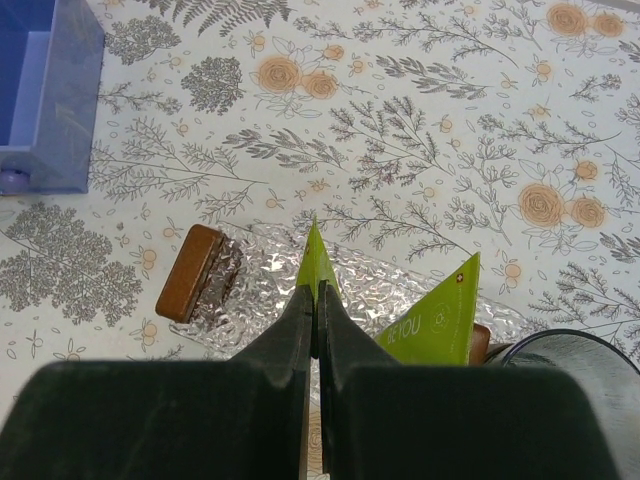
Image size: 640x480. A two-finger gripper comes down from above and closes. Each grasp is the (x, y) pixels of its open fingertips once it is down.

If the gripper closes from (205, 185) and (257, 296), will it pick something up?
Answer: No

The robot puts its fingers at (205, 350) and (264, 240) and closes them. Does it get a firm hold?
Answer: No

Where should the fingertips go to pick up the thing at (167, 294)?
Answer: [[172, 335], [229, 225]]

